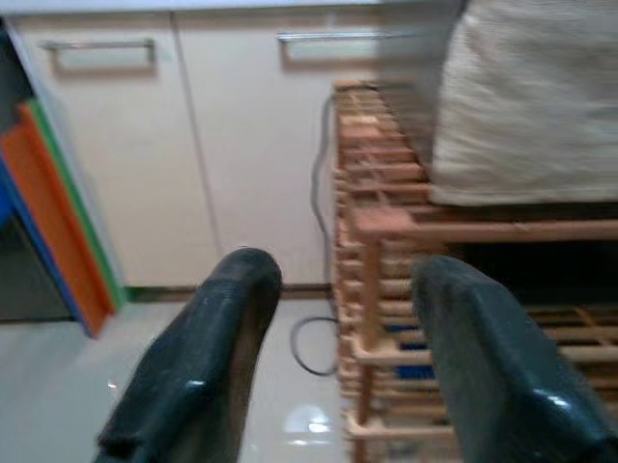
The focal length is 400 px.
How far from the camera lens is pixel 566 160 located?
1.051 feet

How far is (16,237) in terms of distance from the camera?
897 millimetres

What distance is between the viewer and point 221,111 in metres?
0.784

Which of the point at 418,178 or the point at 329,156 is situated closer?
the point at 418,178

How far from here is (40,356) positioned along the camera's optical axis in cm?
98.3

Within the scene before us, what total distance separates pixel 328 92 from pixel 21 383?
958 millimetres

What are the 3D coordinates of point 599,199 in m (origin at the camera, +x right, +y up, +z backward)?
(0.252, 0.031, -0.338)

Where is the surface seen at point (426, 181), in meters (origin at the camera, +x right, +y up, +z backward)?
(0.123, 0.056, -0.414)

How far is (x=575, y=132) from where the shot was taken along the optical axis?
308 mm

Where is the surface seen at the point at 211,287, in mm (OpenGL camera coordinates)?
(-19, -10, -75)

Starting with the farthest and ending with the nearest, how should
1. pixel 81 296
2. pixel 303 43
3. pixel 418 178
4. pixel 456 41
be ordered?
pixel 81 296 → pixel 303 43 → pixel 418 178 → pixel 456 41

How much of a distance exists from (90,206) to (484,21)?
907 mm

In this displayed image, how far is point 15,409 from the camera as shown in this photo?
86.8cm

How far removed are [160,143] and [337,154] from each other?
373 mm

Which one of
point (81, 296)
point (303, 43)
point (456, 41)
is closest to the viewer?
point (456, 41)

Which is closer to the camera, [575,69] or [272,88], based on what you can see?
[575,69]

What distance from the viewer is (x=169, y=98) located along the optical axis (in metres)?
0.774

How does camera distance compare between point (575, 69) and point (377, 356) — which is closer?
point (575, 69)

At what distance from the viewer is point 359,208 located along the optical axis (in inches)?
14.81

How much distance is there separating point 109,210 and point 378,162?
717mm

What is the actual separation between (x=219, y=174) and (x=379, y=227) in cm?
59.0

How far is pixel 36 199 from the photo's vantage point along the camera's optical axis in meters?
0.813
